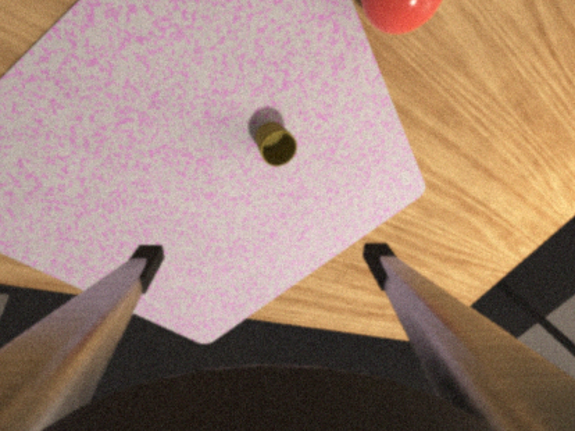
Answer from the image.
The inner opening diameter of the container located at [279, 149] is 34 mm.
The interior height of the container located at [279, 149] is 27 mm.
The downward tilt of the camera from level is 48°.
